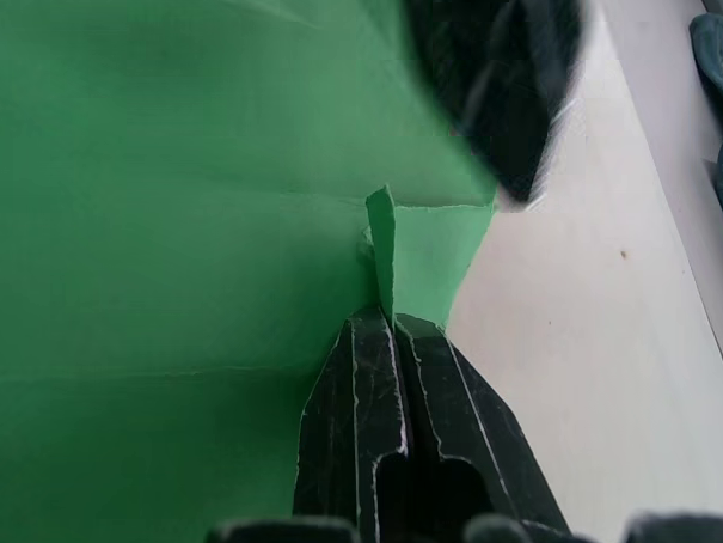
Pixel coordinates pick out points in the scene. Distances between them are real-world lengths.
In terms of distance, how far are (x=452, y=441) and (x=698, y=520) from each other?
26 mm

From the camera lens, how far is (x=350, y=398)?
6.5cm

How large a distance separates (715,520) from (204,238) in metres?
0.086

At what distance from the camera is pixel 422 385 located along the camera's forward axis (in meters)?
0.067

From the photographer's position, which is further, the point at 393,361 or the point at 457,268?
the point at 457,268

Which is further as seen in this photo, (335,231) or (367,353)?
(335,231)

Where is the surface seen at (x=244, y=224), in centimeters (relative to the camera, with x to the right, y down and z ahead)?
(-2.5, -1.0, 9.8)

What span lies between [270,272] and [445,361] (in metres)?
0.043

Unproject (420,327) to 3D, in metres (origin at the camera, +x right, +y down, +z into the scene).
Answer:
(0.010, 0.009, 0.080)

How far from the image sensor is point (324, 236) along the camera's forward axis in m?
0.108

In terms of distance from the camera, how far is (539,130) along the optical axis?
0.095 m

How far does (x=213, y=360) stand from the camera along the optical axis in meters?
0.086

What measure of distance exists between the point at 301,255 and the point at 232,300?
1.9 cm

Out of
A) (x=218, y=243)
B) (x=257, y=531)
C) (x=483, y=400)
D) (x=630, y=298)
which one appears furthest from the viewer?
(x=630, y=298)

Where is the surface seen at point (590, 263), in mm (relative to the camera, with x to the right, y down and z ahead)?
(90, -3, 184)

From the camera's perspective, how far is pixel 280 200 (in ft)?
0.346

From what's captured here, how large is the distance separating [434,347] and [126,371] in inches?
2.04

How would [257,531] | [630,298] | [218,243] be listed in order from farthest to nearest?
[630,298] > [218,243] > [257,531]

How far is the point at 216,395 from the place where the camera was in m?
0.084

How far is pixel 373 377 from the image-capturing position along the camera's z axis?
2.67 inches

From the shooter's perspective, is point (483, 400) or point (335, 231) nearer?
point (483, 400)

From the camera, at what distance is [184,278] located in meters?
0.088

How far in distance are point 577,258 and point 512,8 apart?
0.114 m
